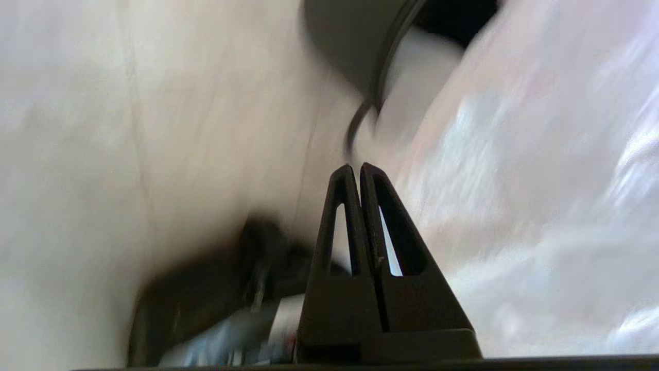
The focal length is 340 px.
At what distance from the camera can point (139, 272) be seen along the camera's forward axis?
0.660 m

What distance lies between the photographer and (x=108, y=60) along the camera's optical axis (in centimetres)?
45.0

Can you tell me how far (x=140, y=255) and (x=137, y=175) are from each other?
178 millimetres

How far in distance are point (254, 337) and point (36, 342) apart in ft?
1.459

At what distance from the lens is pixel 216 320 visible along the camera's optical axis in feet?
1.712

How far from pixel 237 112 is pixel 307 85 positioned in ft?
0.425

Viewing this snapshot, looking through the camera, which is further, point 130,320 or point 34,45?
point 130,320

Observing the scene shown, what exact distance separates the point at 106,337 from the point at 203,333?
353 mm

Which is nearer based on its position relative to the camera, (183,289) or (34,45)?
(34,45)

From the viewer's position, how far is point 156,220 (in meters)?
0.617

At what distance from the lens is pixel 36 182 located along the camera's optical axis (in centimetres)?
49.3

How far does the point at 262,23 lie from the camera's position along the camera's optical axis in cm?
50.1

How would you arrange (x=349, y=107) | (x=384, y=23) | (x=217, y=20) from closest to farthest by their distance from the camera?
1. (x=384, y=23)
2. (x=217, y=20)
3. (x=349, y=107)

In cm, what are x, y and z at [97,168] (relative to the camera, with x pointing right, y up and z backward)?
(-36.1, 3.2, -52.2)

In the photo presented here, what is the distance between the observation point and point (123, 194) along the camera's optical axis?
56.3 cm

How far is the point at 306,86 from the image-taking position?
58.8cm

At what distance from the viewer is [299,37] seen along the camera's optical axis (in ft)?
1.751

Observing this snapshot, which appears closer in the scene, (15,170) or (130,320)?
(15,170)

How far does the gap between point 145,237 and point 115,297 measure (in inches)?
6.03

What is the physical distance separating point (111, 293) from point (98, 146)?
31.9 cm

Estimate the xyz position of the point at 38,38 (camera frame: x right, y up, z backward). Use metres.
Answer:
(-0.357, 0.185, -0.414)

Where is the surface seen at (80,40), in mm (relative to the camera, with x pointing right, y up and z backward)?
(-317, 189, -428)

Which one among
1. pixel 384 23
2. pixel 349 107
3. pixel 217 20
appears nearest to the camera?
pixel 384 23
